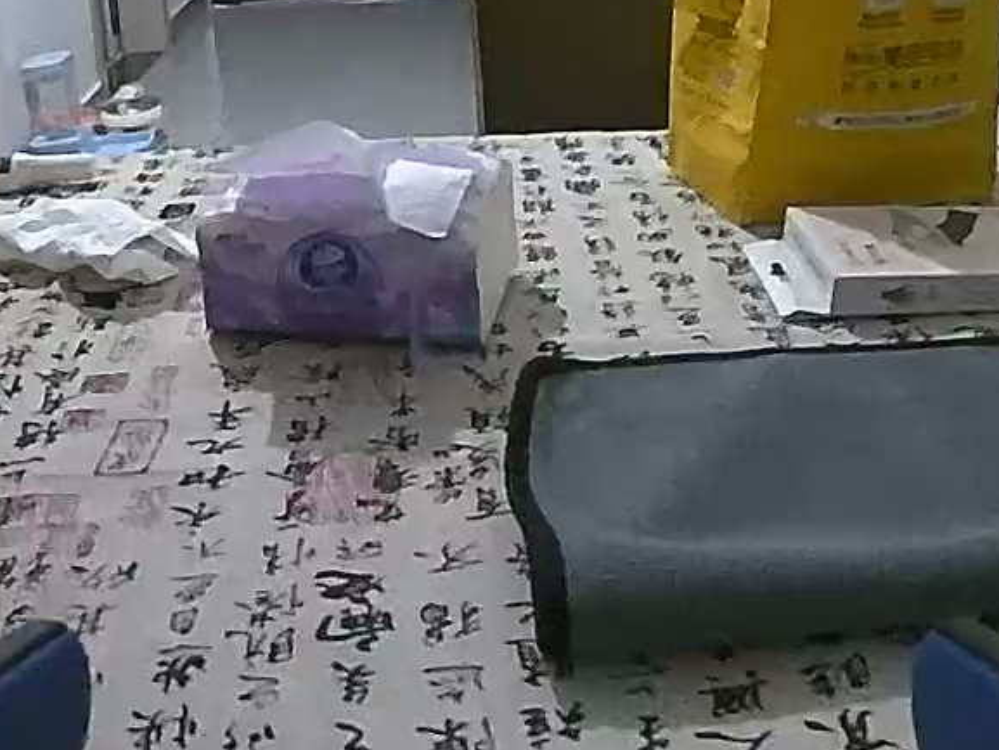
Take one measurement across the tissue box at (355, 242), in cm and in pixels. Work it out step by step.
Physical span ≈ 9.2 cm
Endpoints: (346, 340), (366, 139)
Apparent span = √((366 - 346)² + (340 - 139)²) = 202 px
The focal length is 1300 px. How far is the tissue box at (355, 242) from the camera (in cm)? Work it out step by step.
Depth = focal length · physical span / apparent span = 1300 · 9.2 / 202 = 59.2 cm
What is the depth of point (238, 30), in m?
4.54
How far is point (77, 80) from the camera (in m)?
3.31
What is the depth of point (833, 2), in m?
0.65
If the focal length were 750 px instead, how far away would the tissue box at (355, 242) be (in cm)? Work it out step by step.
Depth = focal length · physical span / apparent span = 750 · 9.2 / 202 = 34.2 cm
